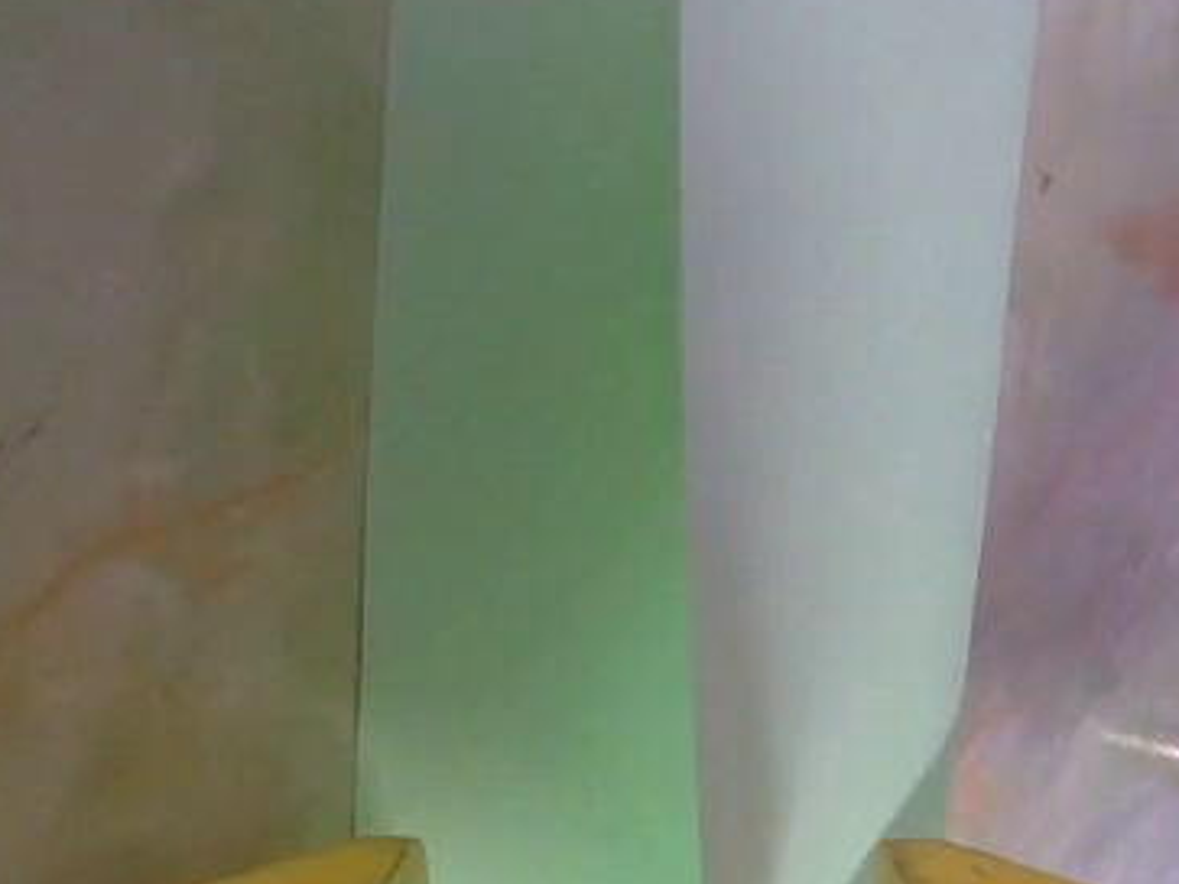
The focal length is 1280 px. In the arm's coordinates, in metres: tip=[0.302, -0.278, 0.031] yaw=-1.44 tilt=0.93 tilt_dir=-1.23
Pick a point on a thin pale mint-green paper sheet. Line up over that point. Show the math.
Thin pale mint-green paper sheet: at (537, 700)
Going straight down, the gripper lands at: (514, 754)
Offset right in the picture ≈ 0.003 m
Offset up in the picture ≈ 0.004 m
Picture right, in the arm's axes = (cos(yaw), sin(yaw)) = (cos(-1.44), sin(-1.44)) = (0.130, -0.991)
Picture up, in the arm's axes = (-sin(yaw), cos(yaw)) = (0.991, 0.130)
Move = offset right × picture right + offset up × picture up = 0.003 × (0.130, -0.991) + 0.004 × (0.991, 0.130) = (0.004, -0.002) m
Goal = tip + move = (0.302, -0.278) + (0.004, -0.002) = (0.306, -0.280) m
Distance to move = √(0.004² + (-0.002)²) = 0.004 m
Already lined up (within 0.02 m)? 0.004 < 0.02, so yes
